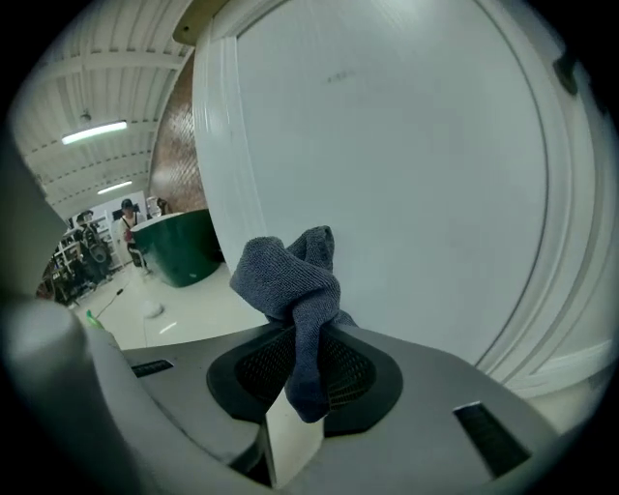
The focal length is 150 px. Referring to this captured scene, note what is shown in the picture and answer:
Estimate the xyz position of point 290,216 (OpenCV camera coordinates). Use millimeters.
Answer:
(-14, -22, 108)

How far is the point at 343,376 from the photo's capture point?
0.065 metres

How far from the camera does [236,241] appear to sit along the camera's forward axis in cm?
15.7

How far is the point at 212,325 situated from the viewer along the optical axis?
62.0 centimetres

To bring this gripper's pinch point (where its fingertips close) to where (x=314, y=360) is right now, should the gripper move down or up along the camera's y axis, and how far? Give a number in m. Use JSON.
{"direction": "down", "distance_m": 0.025}

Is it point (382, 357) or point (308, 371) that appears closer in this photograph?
point (382, 357)

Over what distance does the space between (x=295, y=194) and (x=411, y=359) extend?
0.378 feet

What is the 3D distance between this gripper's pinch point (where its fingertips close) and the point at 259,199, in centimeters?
9.9

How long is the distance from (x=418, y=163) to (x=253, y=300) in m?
0.121

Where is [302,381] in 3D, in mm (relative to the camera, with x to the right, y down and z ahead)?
(-5, 100, 85)

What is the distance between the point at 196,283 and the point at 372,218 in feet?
4.440

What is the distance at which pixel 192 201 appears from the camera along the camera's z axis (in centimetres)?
134.0

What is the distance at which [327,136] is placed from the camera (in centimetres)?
7.3

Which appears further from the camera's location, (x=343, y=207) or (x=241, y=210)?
(x=241, y=210)

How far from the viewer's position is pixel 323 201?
0.297 feet

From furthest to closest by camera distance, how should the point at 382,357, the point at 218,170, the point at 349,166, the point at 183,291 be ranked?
the point at 183,291, the point at 218,170, the point at 349,166, the point at 382,357

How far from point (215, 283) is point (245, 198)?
44.36 inches

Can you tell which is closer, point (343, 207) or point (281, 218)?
point (343, 207)

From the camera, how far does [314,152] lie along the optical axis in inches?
3.15

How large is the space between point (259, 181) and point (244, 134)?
0.145ft

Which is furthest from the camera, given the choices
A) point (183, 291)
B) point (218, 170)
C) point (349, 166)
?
point (183, 291)

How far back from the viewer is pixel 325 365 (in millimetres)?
80

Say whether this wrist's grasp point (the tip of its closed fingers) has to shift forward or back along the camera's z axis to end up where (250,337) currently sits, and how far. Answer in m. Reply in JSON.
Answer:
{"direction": "back", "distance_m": 0.037}

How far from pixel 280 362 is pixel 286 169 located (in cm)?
12.5

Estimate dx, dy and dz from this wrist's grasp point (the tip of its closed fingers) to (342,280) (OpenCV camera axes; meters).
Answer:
(0.033, -0.026, 0.001)

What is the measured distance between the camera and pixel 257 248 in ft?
0.285

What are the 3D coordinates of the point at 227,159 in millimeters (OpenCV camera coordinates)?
(-76, -82, 115)
